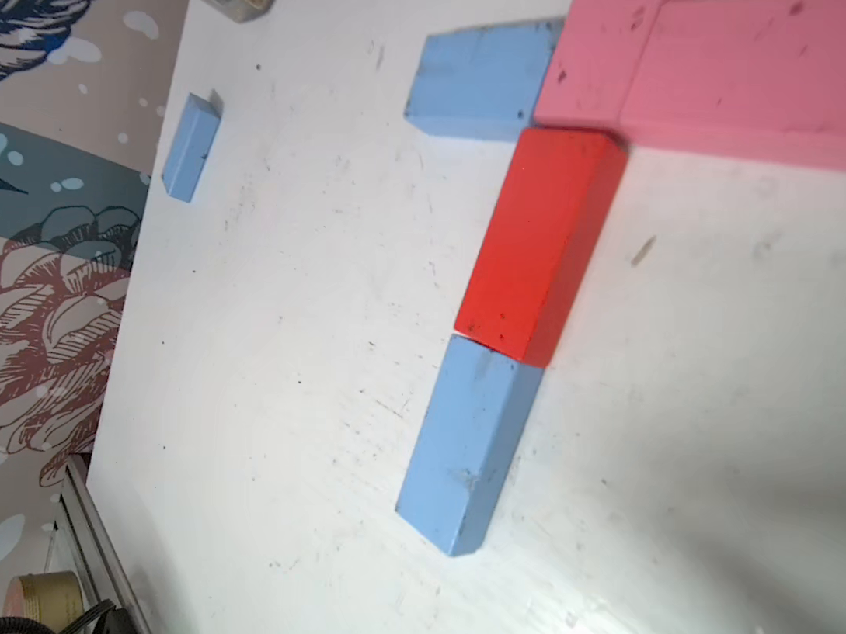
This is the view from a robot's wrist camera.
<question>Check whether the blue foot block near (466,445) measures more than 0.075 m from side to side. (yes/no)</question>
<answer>no</answer>
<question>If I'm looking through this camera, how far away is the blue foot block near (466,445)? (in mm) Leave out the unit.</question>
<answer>161</answer>
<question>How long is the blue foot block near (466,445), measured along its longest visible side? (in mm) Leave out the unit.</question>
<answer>59</answer>
